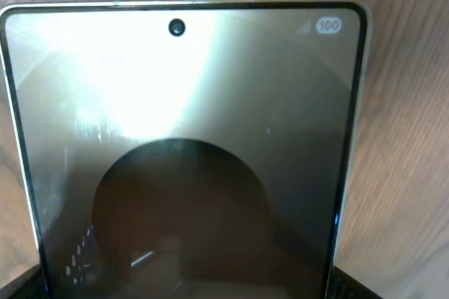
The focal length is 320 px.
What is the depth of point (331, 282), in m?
0.084
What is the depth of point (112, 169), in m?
0.078
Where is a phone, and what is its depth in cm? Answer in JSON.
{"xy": [184, 102], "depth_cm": 7.3}
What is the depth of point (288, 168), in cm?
7.9
